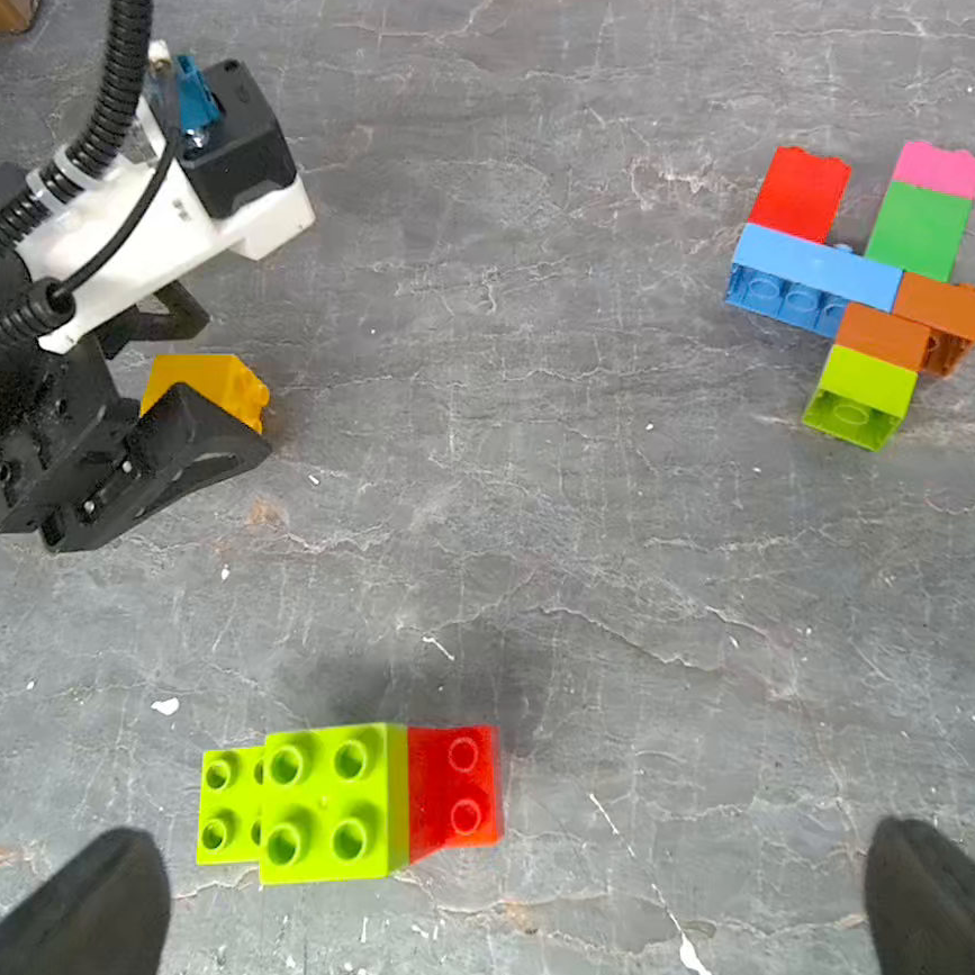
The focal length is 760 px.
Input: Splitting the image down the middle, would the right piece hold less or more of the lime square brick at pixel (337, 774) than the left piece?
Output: less
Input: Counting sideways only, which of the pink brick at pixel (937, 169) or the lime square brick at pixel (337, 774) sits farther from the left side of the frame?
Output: the pink brick
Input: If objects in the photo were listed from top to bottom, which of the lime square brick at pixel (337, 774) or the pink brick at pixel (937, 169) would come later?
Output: the lime square brick
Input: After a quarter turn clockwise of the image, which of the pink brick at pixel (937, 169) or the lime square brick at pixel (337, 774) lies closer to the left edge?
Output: the lime square brick
